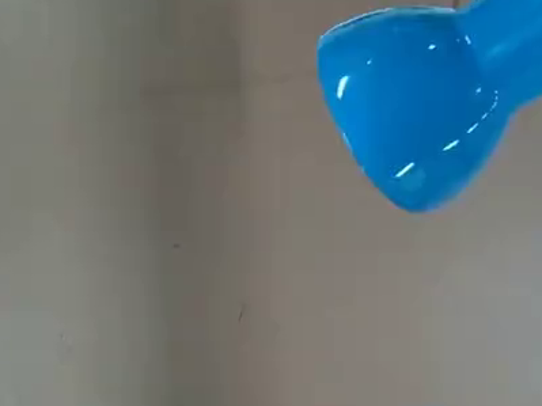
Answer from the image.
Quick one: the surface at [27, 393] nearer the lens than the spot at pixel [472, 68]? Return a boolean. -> false
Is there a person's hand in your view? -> No, there is no hand in view.
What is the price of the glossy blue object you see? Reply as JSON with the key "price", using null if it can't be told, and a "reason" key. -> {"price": null, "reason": "The price can't be told from the photo."}
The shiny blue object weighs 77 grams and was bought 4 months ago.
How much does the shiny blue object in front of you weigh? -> 77 grams
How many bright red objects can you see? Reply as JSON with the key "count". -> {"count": 0}
